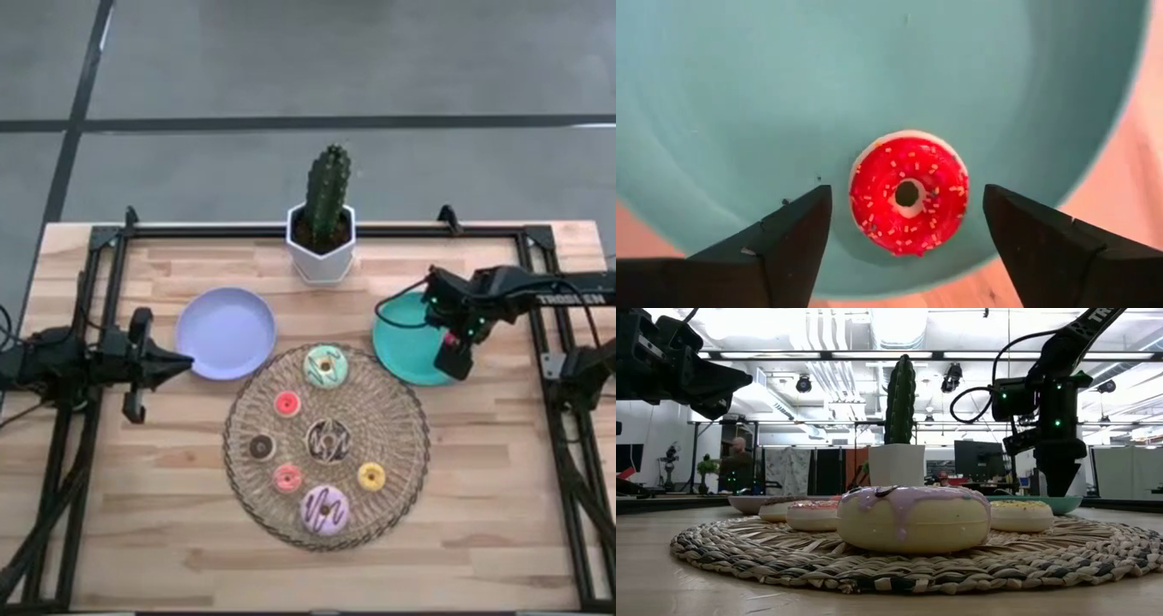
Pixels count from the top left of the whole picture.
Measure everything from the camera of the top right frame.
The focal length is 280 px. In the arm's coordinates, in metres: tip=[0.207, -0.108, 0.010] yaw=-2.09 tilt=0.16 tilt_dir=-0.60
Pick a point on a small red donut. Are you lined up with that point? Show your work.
Small red donut: at (908, 204)
Spot straight below the gripper: (915, 199)
Offset right in the picture ≈ -0.002 m
Offset up in the picture ≈ -0.002 m
Picture right, in the arm's axes = (cos(yaw), sin(yaw)) = (cos(-2.09), sin(-2.09)) = (-0.496, -0.868)
Picture up, in the arm's axes = (-sin(yaw), cos(yaw)) = (0.868, -0.496)
Move = offset right · picture right + offset up · picture up = -0.002 · (-0.496, -0.868) + (-0.002) · (0.868, -0.496) = (-0.001, 0.003) m
Target = tip + move = (0.207, -0.108) + (-0.001, 0.003) = (0.206, -0.105) m
Length of the move = √((-0.001)² + 0.003²) = 0.003 m
Lined up (within 0.02 m)? 0.003 < 0.02, so yes
